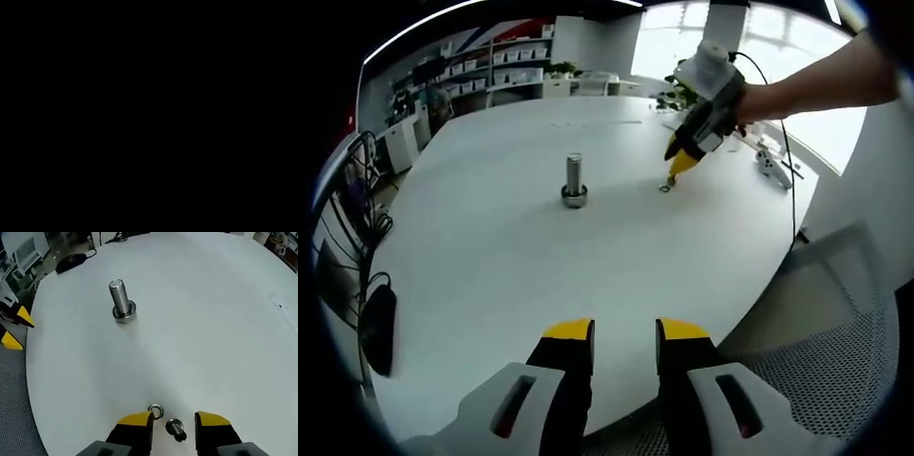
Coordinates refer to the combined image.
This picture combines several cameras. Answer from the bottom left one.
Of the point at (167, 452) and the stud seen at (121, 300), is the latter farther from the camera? yes
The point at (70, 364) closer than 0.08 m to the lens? no
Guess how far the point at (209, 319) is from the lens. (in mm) 201 mm
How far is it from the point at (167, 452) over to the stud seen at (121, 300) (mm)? 201 mm
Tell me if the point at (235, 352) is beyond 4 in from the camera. yes
